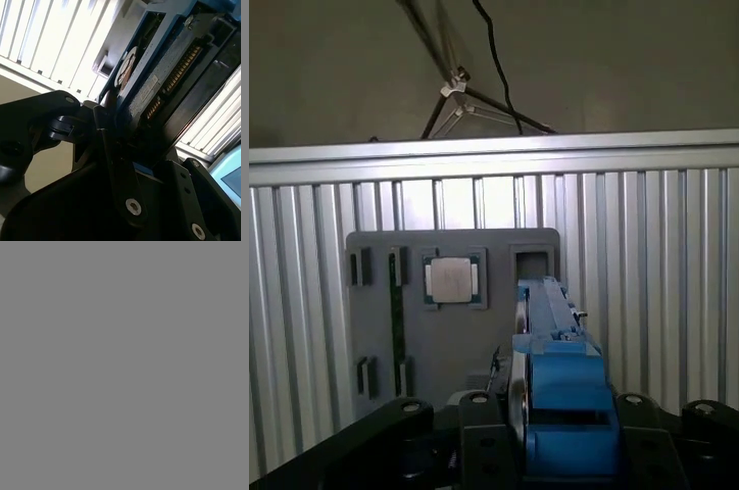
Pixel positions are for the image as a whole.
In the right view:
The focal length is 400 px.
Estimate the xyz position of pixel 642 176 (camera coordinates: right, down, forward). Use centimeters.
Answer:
(14.6, -6.7, 38.4)

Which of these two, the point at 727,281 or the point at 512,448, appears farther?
the point at 727,281

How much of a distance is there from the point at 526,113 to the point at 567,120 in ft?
0.39

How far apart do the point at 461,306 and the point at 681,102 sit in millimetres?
1035

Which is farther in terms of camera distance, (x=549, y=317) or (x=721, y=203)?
(x=721, y=203)

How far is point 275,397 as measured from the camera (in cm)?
41.7

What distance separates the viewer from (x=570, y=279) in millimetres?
391

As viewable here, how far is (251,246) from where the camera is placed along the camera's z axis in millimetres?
406

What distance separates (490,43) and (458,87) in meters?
0.37

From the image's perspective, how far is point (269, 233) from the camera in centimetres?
40.4

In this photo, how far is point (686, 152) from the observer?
38.0cm

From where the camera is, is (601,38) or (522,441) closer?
(522,441)

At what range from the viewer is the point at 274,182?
1.312ft

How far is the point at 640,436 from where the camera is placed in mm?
83

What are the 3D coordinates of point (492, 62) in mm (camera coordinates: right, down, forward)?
(-4, -518, 1137)

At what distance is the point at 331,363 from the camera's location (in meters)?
0.41

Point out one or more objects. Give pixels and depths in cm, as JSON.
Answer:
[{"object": "disk", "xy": [517, 393], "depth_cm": 10.5}, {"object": "grey fixture", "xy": [453, 318], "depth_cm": 39.2}]

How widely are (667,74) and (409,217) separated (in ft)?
3.39
